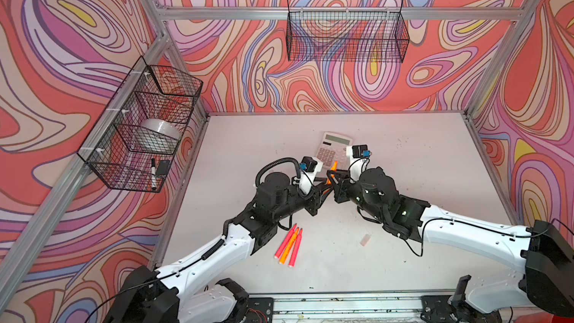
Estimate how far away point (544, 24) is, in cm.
86.2
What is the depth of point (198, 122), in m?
1.24
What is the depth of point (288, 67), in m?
1.12
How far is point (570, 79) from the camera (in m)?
0.76
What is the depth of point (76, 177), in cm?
59.0
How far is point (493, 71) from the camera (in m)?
1.11
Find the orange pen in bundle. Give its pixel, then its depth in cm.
(293, 237), 86.9 cm
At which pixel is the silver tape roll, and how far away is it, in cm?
(155, 136), 71.0 cm
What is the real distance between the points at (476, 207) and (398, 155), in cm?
32.5
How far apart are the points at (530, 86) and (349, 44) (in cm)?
62.2
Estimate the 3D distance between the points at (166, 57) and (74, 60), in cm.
38.8
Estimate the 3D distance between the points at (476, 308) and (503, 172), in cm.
61.8
